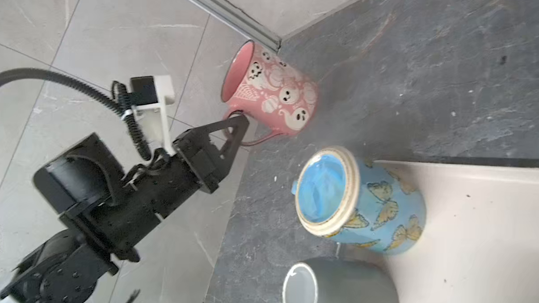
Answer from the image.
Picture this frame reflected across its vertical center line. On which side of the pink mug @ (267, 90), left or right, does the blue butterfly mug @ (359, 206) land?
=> Left.
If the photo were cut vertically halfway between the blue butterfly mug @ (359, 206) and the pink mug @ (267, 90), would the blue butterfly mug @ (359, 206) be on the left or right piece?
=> Right.
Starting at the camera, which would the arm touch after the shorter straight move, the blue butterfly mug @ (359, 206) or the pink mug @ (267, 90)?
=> The blue butterfly mug.
